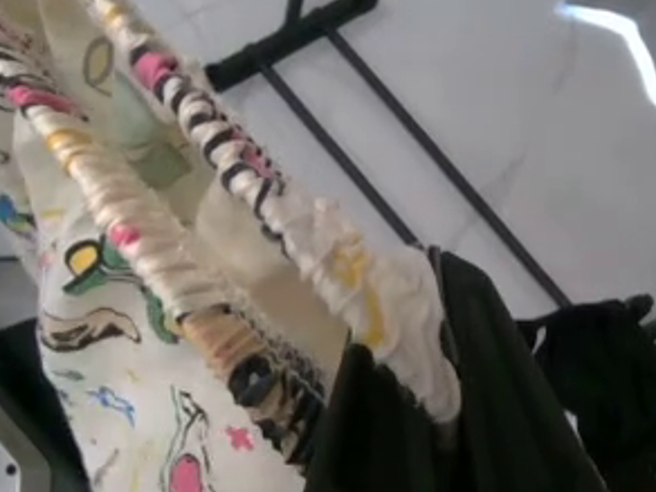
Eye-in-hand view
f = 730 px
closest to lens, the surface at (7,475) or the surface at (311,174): The surface at (7,475).
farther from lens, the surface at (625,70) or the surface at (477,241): The surface at (625,70).
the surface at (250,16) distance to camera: 4.2 ft.
